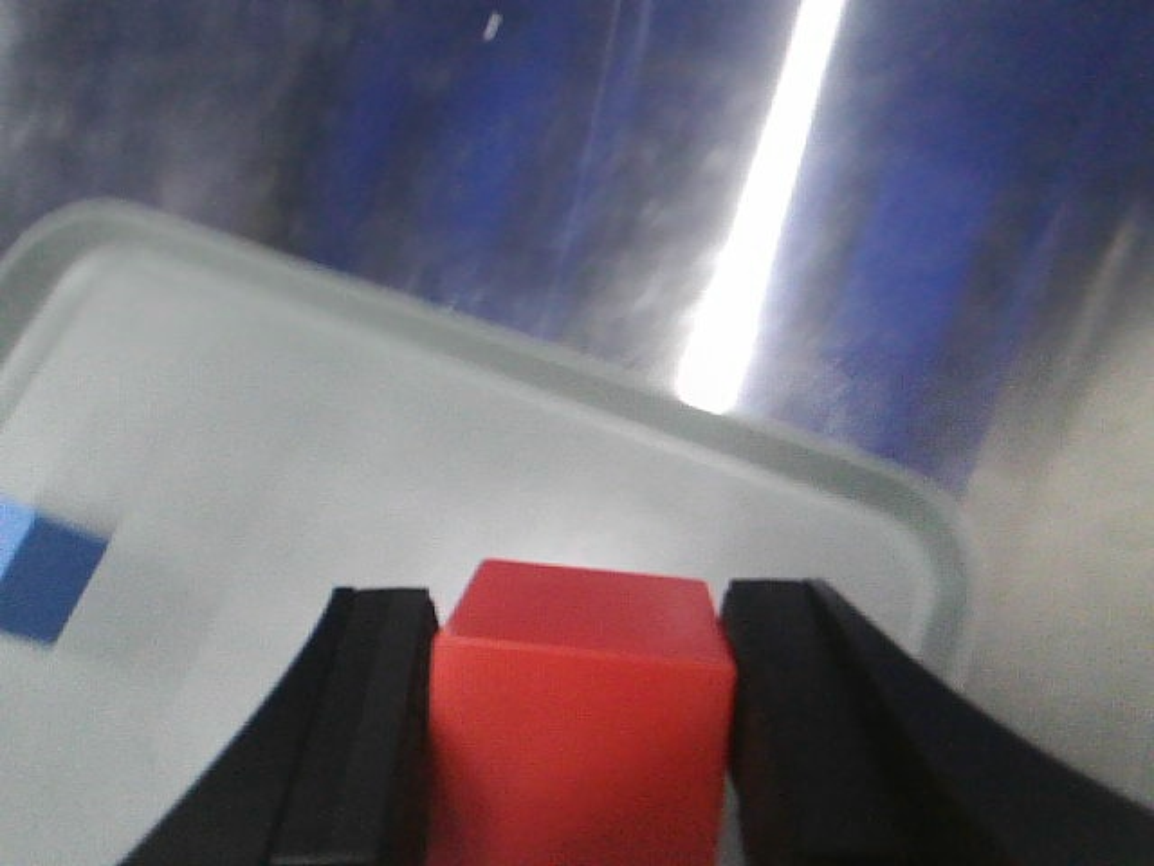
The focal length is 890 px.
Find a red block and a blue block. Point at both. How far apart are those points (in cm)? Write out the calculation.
Red block: pixel (581, 713), depth: about 9.8 cm
Blue block: pixel (45, 574), depth: about 28.6 cm
Gap across the image: about 17.0 cm
Depth gap = 28.6 - 9.8 = 18.8 cm
Straight-line distance = sqrt(gap across the image^2 + depth gap^2) = sqrt(17.0^2 + 18.8^2) = 25.3 cm
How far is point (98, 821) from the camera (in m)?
0.27
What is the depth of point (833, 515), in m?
0.28
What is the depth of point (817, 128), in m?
0.33
